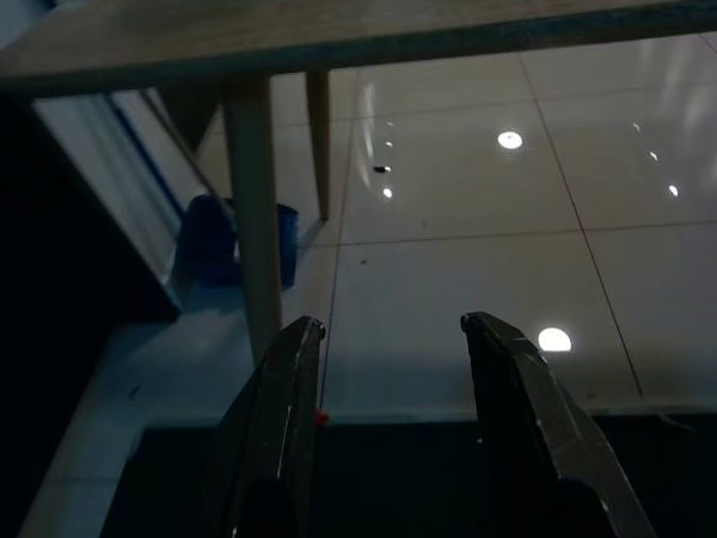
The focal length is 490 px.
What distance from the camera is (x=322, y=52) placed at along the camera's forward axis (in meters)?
0.309

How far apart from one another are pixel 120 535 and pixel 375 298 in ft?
1.879

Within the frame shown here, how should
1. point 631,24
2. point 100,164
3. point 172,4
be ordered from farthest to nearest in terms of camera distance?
point 100,164
point 172,4
point 631,24

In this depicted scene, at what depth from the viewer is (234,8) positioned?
362 millimetres

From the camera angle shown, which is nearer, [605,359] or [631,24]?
[631,24]

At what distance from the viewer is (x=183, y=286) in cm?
101.4

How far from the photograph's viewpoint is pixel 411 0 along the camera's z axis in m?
0.323

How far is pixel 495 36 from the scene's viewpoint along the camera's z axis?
289 mm

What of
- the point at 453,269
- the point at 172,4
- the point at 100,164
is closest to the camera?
the point at 172,4

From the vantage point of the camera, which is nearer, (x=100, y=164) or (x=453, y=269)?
(x=100, y=164)

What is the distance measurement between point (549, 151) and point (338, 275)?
589mm

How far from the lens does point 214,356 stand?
0.921 m

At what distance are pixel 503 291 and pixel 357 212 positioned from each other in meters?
0.370

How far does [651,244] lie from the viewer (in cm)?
94.2

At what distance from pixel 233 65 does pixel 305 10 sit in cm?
6.8

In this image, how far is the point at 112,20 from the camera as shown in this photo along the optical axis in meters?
0.381

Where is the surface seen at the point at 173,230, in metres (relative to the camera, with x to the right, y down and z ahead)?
(-0.366, -0.077, 0.969)

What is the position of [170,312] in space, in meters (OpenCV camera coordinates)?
(-0.386, 0.090, 1.003)

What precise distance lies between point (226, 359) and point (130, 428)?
0.199 metres

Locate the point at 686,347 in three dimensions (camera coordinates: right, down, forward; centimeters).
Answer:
(54.2, 13.0, 80.1)

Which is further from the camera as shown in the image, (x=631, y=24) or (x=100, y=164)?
(x=100, y=164)

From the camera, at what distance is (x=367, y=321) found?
918 mm

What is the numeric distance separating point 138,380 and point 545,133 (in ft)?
3.482
